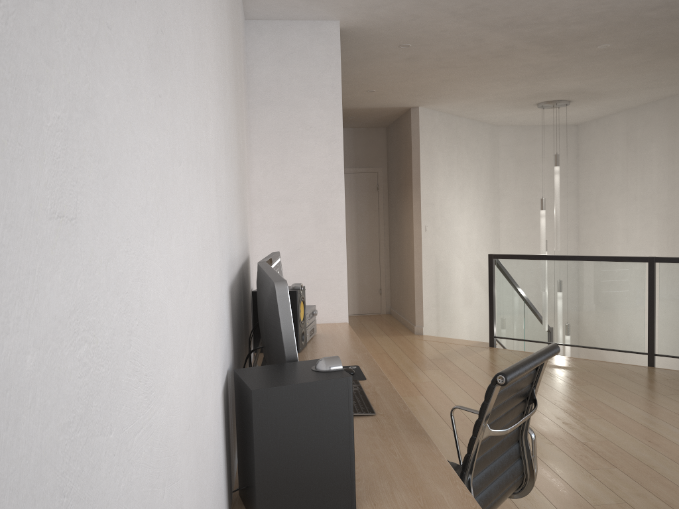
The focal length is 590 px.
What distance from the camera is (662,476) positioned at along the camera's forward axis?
3.16m

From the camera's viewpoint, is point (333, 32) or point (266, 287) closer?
point (266, 287)

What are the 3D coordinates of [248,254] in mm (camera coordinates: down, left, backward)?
(-2, 455, -2932)

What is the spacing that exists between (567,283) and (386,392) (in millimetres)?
4014

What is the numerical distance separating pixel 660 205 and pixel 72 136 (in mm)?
7709

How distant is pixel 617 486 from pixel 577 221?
6399 millimetres

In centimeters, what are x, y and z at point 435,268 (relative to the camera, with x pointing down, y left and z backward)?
(17, -118, -723)

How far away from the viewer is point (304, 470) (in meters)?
1.35

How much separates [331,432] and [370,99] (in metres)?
5.44

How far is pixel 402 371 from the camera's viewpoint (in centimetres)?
544

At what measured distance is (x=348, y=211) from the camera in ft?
27.7

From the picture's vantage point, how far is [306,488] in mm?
1350

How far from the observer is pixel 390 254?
8.49 metres

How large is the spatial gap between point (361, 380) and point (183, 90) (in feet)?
5.99

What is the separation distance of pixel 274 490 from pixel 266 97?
2.88m

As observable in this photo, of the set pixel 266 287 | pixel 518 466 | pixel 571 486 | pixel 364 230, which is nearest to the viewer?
pixel 266 287

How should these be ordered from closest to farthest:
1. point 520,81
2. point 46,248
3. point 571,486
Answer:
point 46,248 → point 571,486 → point 520,81

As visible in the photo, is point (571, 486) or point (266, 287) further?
point (571, 486)

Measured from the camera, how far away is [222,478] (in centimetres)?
125

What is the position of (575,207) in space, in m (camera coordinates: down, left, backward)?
(-0.70, -3.55, -8.83)

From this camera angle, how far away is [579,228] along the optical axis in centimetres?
881

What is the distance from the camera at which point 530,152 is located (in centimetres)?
870

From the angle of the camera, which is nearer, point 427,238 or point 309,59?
point 309,59
